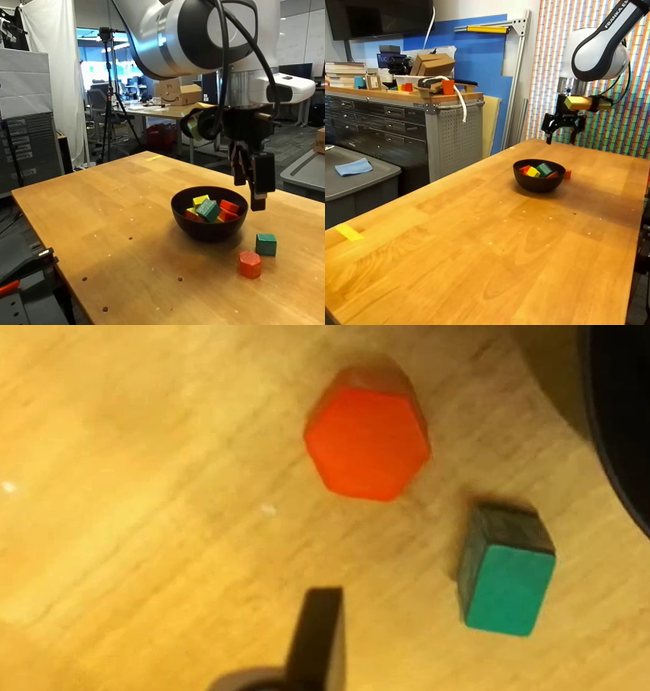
The green block at (509,590) lies at roughly twenty-four centimetres from the camera.
In this image, the depth of point (259,392) is roughly twenty-seven centimetres.
Point (472,594) sits twenty-five centimetres from the camera.
Measured point to point, point (162,564) and the green block at (509,590) are twelve centimetres apart.
The depth of point (4,473) is twenty-eight centimetres.
In camera coordinates, point (17,427) has a depth of twenty-seven centimetres.
Going straight from point (4,473) to point (292,443) covers ten centimetres.
